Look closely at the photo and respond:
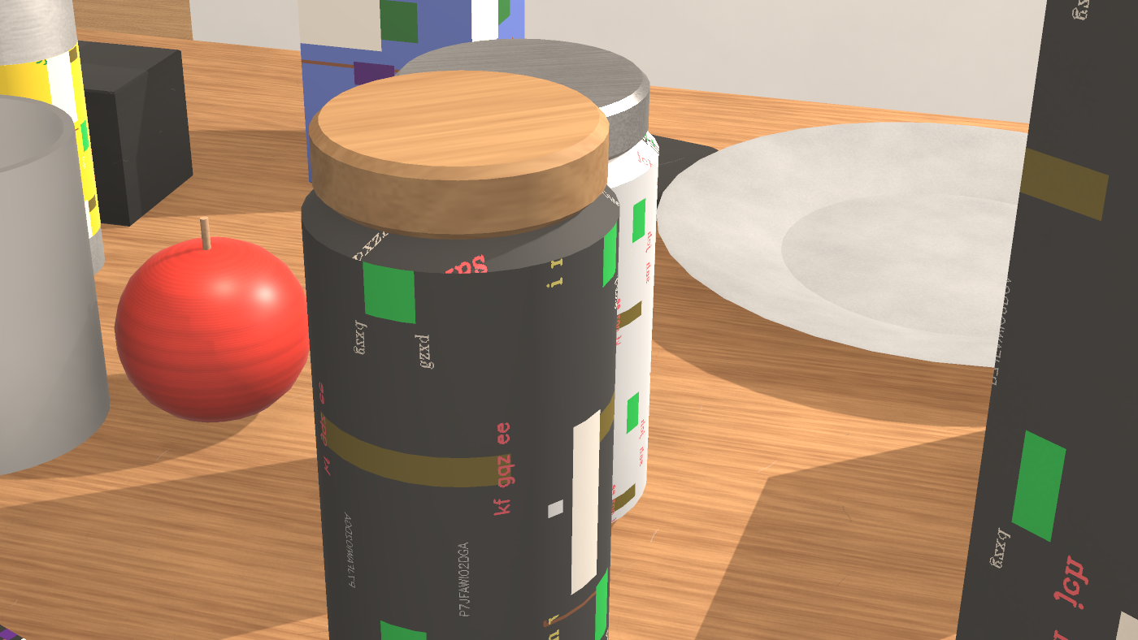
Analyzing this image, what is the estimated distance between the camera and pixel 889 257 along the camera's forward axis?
0.64 m

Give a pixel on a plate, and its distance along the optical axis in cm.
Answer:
(858, 233), 65.7 cm

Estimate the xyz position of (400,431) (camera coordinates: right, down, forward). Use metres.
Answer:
(-0.034, 0.022, 0.336)

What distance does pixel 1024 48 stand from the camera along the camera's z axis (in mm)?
963

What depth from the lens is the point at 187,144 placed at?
70.4cm

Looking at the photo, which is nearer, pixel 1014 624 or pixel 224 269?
pixel 1014 624

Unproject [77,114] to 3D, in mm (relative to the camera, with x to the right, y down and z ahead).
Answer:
(-176, -74, 599)

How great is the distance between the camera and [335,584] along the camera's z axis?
14.60 inches

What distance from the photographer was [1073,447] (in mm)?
268

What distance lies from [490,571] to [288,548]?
133 millimetres

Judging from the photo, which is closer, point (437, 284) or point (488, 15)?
point (437, 284)

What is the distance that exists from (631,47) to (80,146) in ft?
1.60

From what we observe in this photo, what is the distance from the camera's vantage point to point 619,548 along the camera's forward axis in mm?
469

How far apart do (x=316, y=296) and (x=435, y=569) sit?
62 millimetres

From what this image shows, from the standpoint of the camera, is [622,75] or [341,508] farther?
[622,75]

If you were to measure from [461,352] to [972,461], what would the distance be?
0.785ft

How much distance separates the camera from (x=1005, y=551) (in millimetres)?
286

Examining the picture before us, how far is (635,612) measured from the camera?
443 millimetres
